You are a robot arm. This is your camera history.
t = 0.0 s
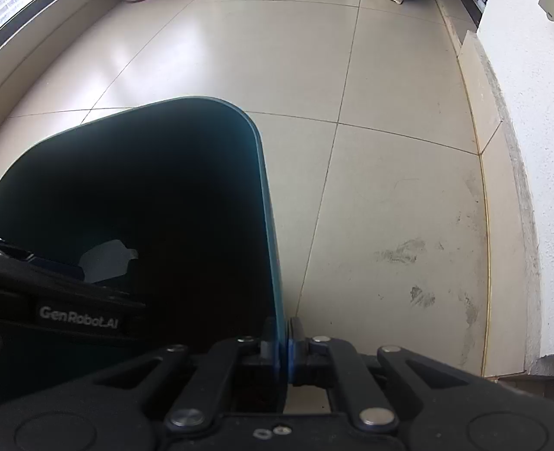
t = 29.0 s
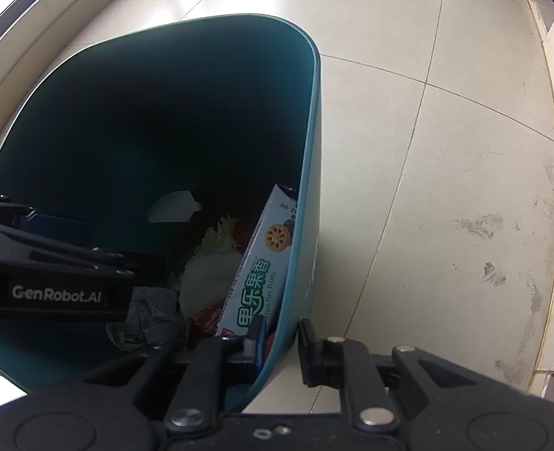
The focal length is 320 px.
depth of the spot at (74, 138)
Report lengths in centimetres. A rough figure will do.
22 centimetres
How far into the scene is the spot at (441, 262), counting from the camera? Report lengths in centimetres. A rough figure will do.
37 centimetres
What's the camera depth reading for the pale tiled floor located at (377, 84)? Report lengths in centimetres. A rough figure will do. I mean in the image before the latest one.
60 centimetres
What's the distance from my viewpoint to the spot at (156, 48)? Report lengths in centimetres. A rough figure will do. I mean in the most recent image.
19 centimetres
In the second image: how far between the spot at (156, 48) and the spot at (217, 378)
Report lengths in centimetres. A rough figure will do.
21 centimetres
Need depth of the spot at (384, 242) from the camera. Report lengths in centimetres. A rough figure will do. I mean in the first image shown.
44 centimetres
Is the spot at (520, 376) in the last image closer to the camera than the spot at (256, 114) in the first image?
yes
